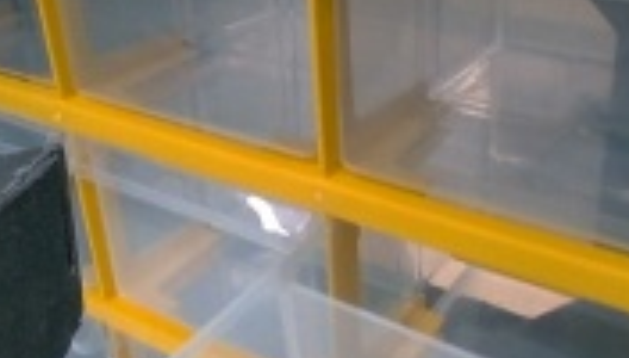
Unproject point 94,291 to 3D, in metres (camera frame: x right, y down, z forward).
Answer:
(-0.095, 0.049, 0.351)

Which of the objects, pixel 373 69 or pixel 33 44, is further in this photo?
pixel 33 44

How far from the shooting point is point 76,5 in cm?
27.7

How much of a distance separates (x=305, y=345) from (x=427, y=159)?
6.5 centimetres

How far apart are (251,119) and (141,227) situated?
3.35 inches

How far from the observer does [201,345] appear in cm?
20.5

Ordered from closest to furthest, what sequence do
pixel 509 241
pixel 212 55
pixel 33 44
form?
pixel 509 241 < pixel 212 55 < pixel 33 44

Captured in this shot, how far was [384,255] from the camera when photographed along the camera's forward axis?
0.815 feet

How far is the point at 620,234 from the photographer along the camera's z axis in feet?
0.625

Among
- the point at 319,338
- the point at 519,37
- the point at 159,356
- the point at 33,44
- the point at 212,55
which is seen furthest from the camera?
the point at 159,356

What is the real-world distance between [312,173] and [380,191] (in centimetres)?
2.4

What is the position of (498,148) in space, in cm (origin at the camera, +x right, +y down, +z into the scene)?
(4.9, -0.8, 20.1)

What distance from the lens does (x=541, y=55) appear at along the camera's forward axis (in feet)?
0.598

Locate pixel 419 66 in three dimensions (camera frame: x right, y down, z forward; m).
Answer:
(0.028, -0.030, 0.205)

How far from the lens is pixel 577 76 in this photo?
0.180m

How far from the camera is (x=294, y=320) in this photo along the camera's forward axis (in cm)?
22.8

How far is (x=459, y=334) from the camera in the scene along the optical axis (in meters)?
0.240

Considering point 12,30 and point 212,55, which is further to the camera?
point 12,30

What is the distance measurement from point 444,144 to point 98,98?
14.4 centimetres

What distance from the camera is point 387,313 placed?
10.03 inches

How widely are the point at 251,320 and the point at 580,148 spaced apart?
100 millimetres

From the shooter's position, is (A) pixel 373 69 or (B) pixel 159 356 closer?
(A) pixel 373 69

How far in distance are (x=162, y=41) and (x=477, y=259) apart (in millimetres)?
126
